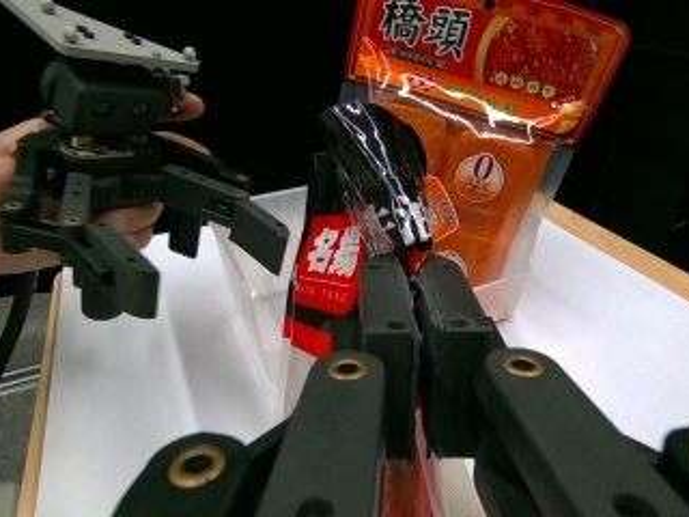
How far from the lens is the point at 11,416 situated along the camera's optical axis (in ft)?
3.871

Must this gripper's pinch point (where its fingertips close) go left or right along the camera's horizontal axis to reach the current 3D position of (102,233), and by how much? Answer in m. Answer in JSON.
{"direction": "left", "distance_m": 0.110}

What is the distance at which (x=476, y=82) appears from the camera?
0.341 metres

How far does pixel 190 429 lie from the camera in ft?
0.999

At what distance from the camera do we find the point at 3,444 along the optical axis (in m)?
1.114

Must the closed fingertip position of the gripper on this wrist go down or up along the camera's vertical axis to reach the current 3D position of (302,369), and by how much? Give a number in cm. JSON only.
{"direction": "down", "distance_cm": 2.8}

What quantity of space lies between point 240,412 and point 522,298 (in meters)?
0.256

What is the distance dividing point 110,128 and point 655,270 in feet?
1.622

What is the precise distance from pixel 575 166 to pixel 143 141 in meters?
1.549

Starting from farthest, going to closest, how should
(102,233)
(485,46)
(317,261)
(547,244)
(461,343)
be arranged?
1. (547,244)
2. (485,46)
3. (102,233)
4. (317,261)
5. (461,343)

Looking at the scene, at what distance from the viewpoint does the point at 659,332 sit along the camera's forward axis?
36.7 centimetres

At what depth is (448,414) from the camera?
0.079m

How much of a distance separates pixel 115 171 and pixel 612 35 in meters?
0.311

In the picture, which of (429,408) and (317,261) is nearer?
(429,408)

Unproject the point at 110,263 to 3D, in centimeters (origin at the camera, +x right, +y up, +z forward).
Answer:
(-8.9, -0.2, 18.3)

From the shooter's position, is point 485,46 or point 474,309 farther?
point 485,46

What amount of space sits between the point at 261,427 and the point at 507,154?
25.6cm

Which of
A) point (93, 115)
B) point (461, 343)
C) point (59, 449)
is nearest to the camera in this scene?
point (461, 343)

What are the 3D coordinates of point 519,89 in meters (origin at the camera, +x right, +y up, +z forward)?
(0.128, 0.123, 0.333)

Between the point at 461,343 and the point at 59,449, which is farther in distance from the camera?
the point at 59,449

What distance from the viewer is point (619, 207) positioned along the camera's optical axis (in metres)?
1.505

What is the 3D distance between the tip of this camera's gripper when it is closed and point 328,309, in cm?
3.1

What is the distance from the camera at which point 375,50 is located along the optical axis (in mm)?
357

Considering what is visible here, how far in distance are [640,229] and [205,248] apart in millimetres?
1516

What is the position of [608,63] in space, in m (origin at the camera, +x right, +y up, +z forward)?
(0.177, 0.131, 0.304)

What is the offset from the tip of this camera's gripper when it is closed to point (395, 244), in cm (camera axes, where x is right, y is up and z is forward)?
(-0.2, 1.0, 0.2)

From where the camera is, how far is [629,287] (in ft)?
1.366
